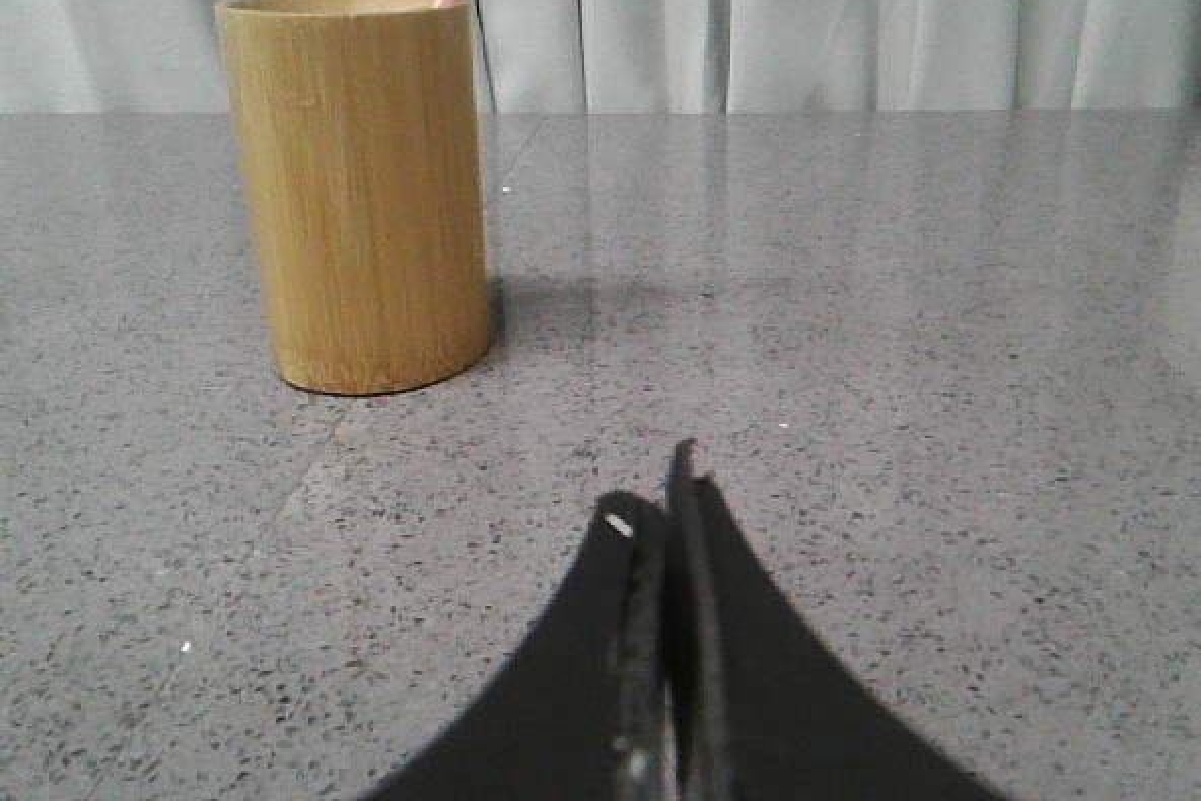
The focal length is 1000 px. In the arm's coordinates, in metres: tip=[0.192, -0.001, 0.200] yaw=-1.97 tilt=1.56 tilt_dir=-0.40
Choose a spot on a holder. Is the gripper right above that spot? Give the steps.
Holder: pixel (362, 189)
Going straight down, the gripper lands: below the picture
Gap right in the picture ≈ -0.095 m
Gap up in the picture ≈ 0.214 m
Picture right, in the arm's axes = (cos(yaw), sin(yaw)) = (cos(-1.97), sin(-1.97)) = (-0.389, -0.921)
Picture up, in the arm's axes = (-sin(yaw), cos(yaw)) = (0.921, -0.389)
Move = gap right · picture right + gap up · picture up = -0.095 · (-0.389, -0.921) + 0.214 · (0.921, -0.389) = (0.234, 0.004) m
Goal = tip + move = (0.192, -0.001) + (0.234, 0.004) = (0.426, 0.003) m
Distance to move = √(0.234² + 0.004²) = 0.234 m
Lined up (within 0.02 m)? 0.234 ≥ 0.02, so no
